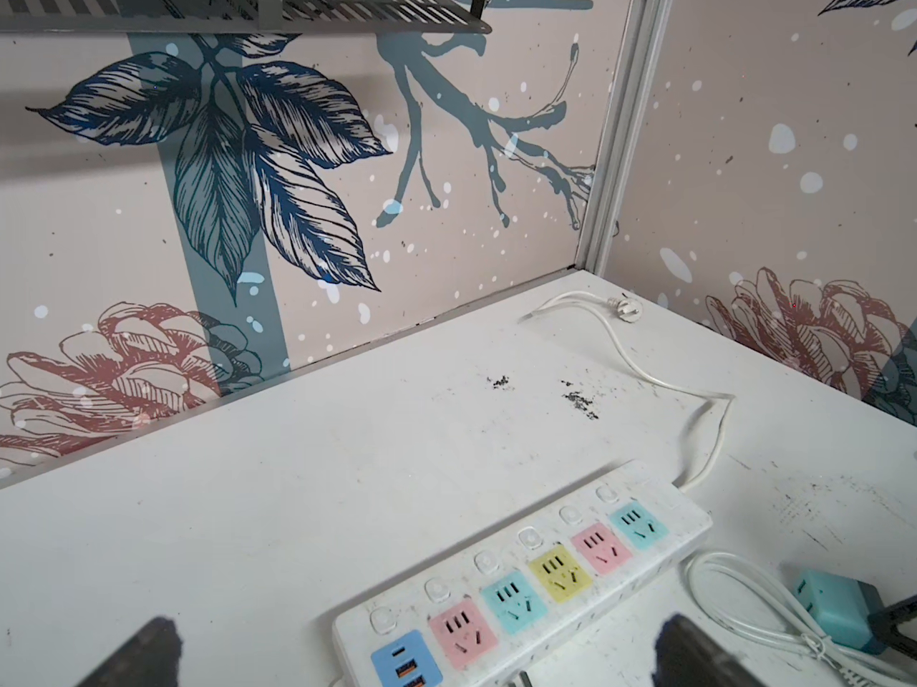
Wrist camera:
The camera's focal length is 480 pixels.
<question>If the wrist camera were remounted upside down, on which side of the teal plug at pixel <840, 600> would the gripper show up in its photos, left or right?
1) left
2) right</question>
<answer>2</answer>
<question>If the box drawn around the white power strip at pixel <434, 642> is expanded until it covers the teal plug at pixel <840, 600> too, which vertical edge of the box stays where it was, the left or right one?
1) left
2) right</question>
<answer>1</answer>
